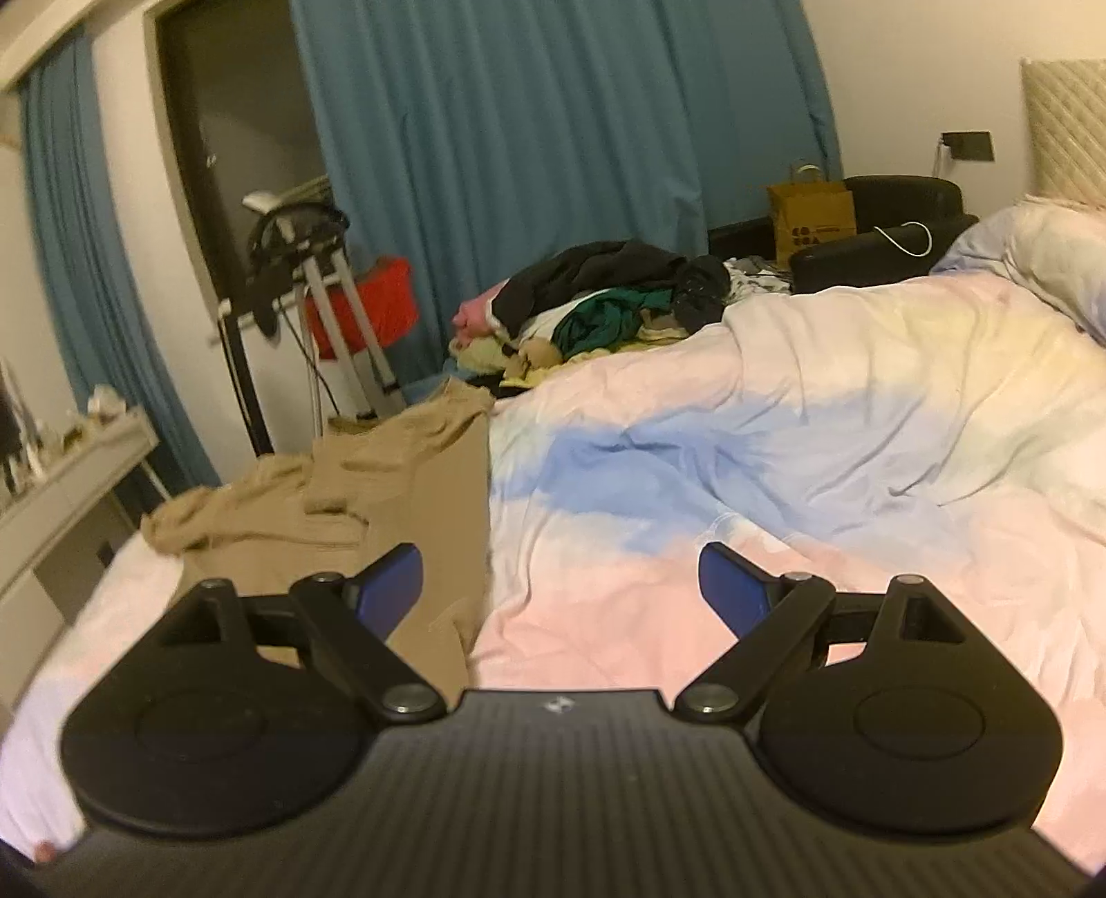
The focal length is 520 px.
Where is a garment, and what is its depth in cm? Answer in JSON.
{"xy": [608, 319], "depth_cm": 117.5}
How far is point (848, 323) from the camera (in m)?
0.54
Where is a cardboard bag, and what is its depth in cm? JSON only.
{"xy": [812, 213], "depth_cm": 131.7}
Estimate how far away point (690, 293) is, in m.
1.18
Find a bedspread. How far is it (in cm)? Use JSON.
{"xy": [923, 425], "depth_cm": 37.5}
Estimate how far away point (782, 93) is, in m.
1.43
